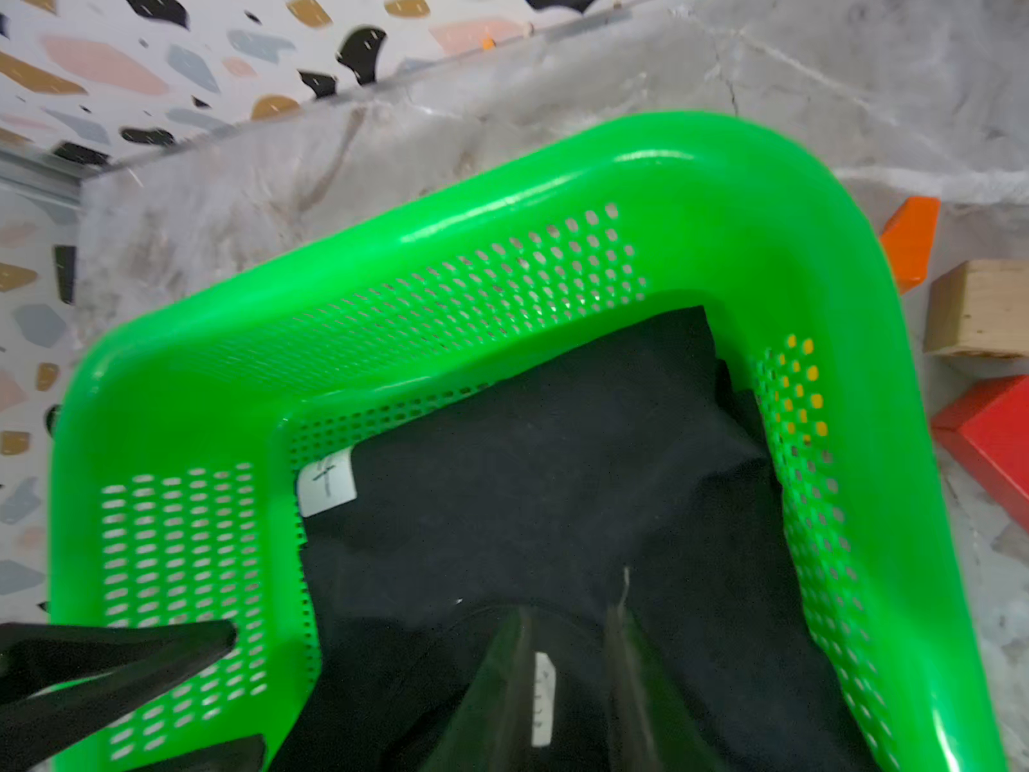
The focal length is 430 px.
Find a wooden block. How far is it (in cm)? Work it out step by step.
Position in the image: (999, 303)
Endpoints: (998, 356), (1000, 260)
Size in the image = √((1000 − 998)² + (356 − 260)²) = 96 px
Physical size ≈ 3.1 cm
Depth = focal length × physical size ÷ size in the image = 430 × 3.1 ÷ 96 = 13.9 cm
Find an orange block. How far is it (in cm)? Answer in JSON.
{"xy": [909, 234], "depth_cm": 16.0}
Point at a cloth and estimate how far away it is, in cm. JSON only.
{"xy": [600, 464], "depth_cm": 18.0}
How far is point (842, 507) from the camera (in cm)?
11.2
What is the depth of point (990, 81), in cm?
17.8
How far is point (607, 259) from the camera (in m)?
0.167
